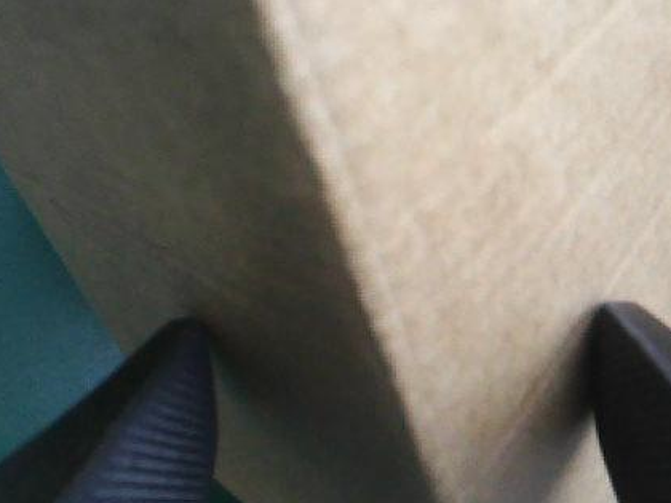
Find the depth of the folded wall at (496, 104). In mm, please. Digits only. Answer: 86
Find the depth of the spot at (452, 238). In mm, please. Digits only. Answer: 87
Find the depth of the spot at (607, 449). In mm, please. Digits only. Answer: 114
Find the depth of the spot at (165, 243). In mm, please. Digits only. Answer: 111
Find the depth of the spot at (85, 355). In mm, please. Digits only. Answer: 281
Find the depth of the spot at (460, 340). In mm, please. Digits only. Answer: 94
Tell me the distance between the camera and the spot at (117, 286). In mm, please. Digits only. Answer: 143
Find the real distance, not the image one, between the folded wall at (496, 104) and the spot at (452, 238). In mm, please. Digits only. Answer: 16
